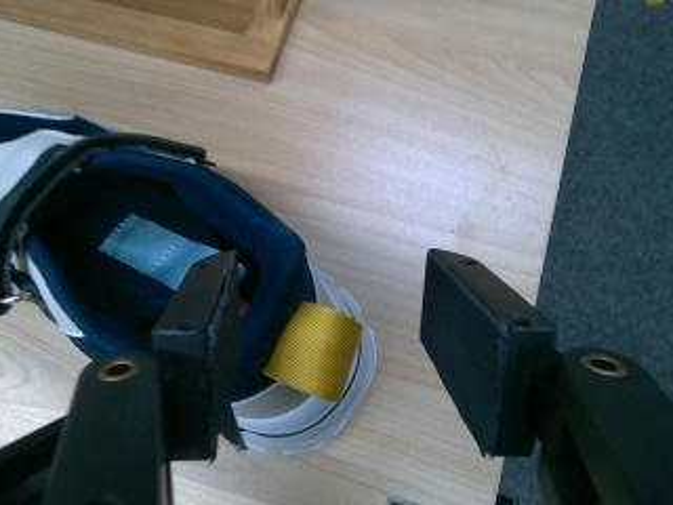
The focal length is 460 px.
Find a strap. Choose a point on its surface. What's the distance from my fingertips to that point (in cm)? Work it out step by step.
Where the fingertips would meet: pixel (329, 278), depth ≈ 11.2 cm
Strap: pixel (312, 362), depth ≈ 10.4 cm
Forward = object depth − fingertip depth = 10.4 − 11.2 = -0.8 cm
Right of the fingertips ≈ -0.5 cm
Down from the fingertips ≈ 1.9 cm
Straight-line distance = √(forward² + right² + down²) = √((-0.8)² + (-0.5)² + 1.9²) = 2.1 cm
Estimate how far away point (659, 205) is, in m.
0.85
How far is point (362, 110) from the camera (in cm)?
24.6
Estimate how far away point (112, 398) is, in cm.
6.2
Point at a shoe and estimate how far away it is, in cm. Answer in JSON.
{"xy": [91, 207], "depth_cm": 17.2}
